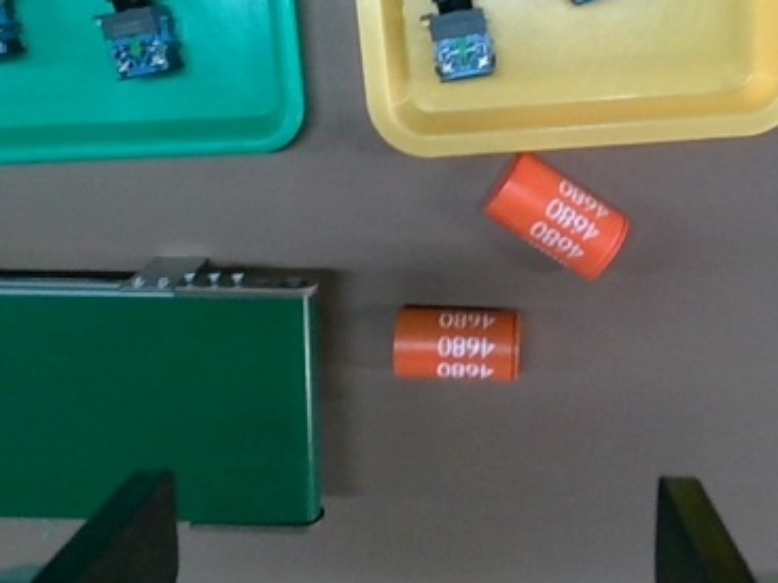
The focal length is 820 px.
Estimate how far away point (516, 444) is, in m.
0.573
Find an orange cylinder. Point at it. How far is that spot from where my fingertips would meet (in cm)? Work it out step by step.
Where the fingertips would meet: pixel (424, 497), depth: about 16.4 cm
Orange cylinder: pixel (537, 204), depth: about 49.9 cm
Ahead = object depth - fingertip depth = 49.9 - 16.4 = 33.5 cm
Right of the fingertips: about 4.7 cm
Down from the fingertips: about -5.6 cm
Distance = sqrt(ahead^2 + right^2 + down^2) = sqrt(33.5^2 + 4.7^2 + (-5.6)^2) = 34.3 cm
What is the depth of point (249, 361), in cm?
49.2
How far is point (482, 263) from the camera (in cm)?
54.6
